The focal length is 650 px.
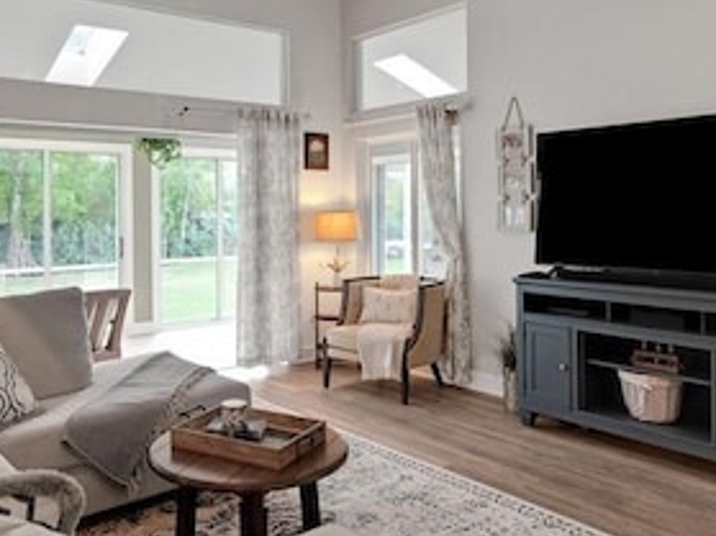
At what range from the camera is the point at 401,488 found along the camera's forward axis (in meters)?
3.25

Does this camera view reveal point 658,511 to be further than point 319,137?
No

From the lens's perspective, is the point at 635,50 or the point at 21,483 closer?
the point at 21,483

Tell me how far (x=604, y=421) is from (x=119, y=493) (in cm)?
264

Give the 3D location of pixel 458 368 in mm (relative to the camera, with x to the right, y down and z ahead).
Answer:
(706, 721, 5081)

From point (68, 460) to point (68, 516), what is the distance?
3.87 ft

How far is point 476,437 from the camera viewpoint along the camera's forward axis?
403 centimetres

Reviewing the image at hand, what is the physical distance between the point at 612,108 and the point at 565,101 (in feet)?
1.03

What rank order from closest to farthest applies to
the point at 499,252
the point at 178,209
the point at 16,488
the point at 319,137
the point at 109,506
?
the point at 16,488 → the point at 109,506 → the point at 499,252 → the point at 319,137 → the point at 178,209

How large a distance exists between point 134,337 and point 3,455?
16.1ft

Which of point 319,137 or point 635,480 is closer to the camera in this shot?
point 635,480

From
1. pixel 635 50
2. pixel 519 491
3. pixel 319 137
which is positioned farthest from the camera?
pixel 319 137

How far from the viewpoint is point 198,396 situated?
290cm

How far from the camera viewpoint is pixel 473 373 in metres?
5.08

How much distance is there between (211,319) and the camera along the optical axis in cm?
807

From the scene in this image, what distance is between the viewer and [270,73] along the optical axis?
220 inches

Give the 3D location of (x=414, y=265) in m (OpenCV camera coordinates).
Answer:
(0.43, -0.05, 5.56)

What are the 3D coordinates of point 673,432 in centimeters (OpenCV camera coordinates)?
(160, 83, 367)

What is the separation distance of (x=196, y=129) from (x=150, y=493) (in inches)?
122

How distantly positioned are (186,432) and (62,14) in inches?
139

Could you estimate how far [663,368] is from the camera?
12.3 feet

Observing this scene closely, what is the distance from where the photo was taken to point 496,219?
4.86 metres

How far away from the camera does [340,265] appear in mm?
5949
